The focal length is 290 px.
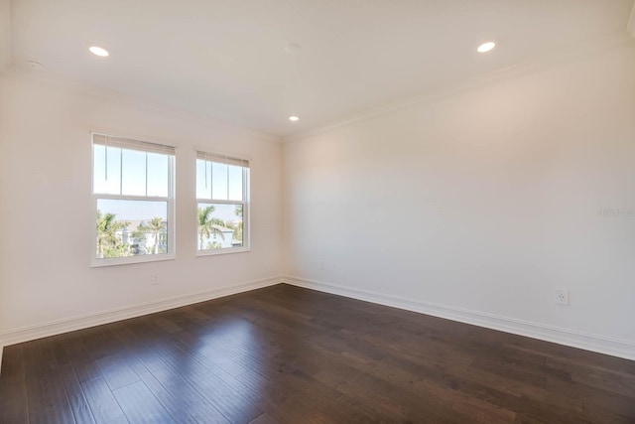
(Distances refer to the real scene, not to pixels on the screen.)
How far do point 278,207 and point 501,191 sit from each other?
11.3 ft

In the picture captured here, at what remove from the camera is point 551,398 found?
183cm

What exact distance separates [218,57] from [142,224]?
2.25 metres

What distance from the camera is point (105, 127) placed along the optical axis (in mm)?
3248

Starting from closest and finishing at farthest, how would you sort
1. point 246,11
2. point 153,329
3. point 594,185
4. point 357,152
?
point 246,11 < point 594,185 < point 153,329 < point 357,152

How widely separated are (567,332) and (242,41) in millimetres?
3791

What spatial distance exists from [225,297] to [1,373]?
7.59 ft

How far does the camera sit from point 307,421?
1.65m

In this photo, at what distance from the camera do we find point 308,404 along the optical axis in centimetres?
180

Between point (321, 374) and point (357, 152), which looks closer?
point (321, 374)

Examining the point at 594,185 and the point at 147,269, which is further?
the point at 147,269

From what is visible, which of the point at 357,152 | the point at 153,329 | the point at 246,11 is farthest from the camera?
the point at 357,152

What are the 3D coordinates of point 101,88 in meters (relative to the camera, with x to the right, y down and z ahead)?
(-2.36, -1.35, 3.17)

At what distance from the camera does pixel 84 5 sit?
6.56ft

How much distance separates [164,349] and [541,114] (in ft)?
13.4

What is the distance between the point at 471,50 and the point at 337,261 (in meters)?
3.06

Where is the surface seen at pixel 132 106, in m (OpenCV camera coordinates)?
(-2.21, -1.26, 3.46)

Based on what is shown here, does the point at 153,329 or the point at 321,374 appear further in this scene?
the point at 153,329

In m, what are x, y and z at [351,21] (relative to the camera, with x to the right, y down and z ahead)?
(0.26, -1.43, 2.18)

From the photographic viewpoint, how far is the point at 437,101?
11.1 ft

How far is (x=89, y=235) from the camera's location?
3.14 meters

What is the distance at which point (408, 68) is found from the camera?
286cm

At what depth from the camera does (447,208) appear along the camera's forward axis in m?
3.30
